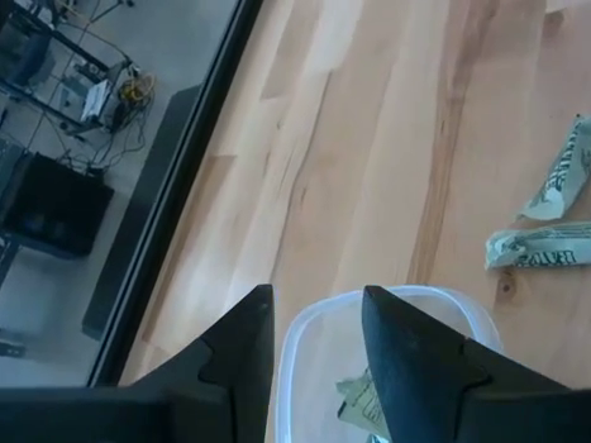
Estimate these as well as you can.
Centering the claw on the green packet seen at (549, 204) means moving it 0.10 meters to the right and 0.01 meters up.
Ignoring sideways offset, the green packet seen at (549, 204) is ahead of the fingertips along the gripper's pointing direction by 0.07 meters.
